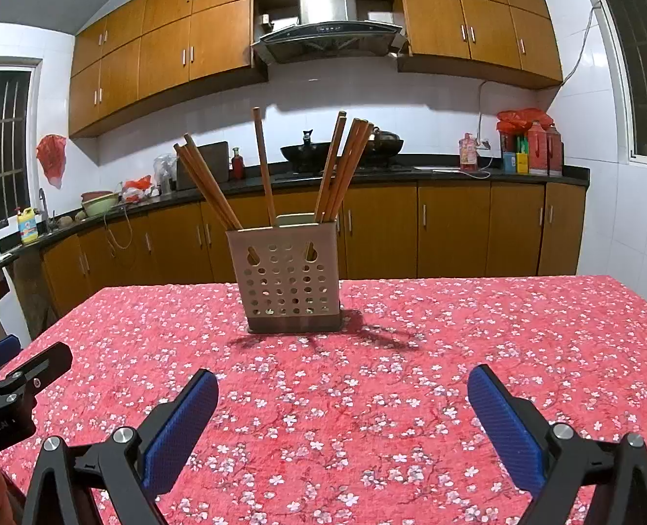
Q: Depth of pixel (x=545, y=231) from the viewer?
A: 1.422 metres
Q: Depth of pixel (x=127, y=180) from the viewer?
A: 2.000 metres
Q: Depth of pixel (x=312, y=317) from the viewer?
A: 0.384 metres
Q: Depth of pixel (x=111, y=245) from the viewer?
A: 1.614 metres
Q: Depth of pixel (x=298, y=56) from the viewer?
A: 1.637 metres
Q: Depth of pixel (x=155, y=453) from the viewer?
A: 0.061 metres
